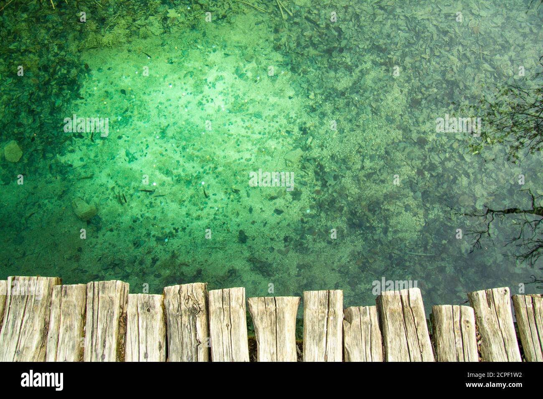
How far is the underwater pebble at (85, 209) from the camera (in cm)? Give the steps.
Opposite edges: (73, 209), (97, 209)
True size: about 25.8 cm
Size in the image = 97 - 73 = 24 px
Focal length: about 370 px
Depth = focal length * true size / size in the image = 370 * 25.8 / 24 = 397.8 cm
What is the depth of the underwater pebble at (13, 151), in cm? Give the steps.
Opposite edges: (13, 140), (13, 162)
True size: about 23.9 cm
Size in the image = 162 - 140 = 22 px
Depth = focal length * true size / size in the image = 370 * 23.9 / 22 = 402.0 cm
